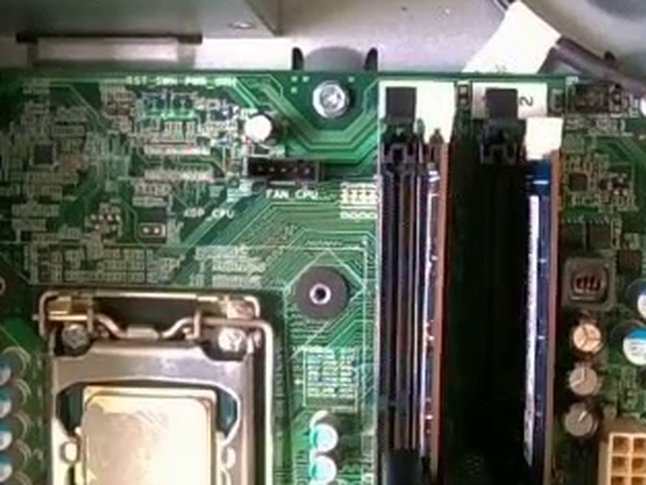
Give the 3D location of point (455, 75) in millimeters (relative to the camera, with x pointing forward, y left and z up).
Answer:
(179, -29, 37)

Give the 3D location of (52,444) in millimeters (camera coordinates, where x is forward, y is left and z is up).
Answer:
(189, 61, -46)

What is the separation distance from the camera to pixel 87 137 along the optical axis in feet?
0.615

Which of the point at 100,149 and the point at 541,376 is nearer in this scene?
the point at 541,376

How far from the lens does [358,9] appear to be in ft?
0.620

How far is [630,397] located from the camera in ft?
0.574

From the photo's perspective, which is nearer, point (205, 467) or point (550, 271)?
point (550, 271)

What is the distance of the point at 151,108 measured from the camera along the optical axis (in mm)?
186

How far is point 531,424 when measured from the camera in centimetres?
14.7

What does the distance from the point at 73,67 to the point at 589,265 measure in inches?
4.89

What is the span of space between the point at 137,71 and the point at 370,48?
5.3cm

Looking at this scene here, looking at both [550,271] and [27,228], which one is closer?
[550,271]

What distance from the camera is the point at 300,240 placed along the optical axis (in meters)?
0.184

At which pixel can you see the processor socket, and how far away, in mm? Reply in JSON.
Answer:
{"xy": [145, 453], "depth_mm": 187}

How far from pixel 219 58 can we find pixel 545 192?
8.4 cm

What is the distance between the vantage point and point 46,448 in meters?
0.190

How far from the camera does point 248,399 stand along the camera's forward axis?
0.604 ft

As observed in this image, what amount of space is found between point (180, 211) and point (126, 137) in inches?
0.82
